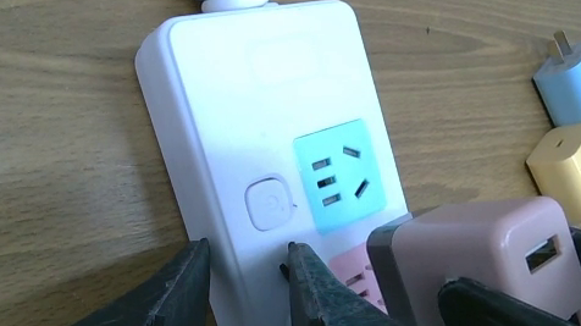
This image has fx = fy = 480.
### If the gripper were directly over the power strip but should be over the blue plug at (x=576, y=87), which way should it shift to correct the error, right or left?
right

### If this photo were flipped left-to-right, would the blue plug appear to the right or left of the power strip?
left

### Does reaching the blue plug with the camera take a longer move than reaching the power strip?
yes

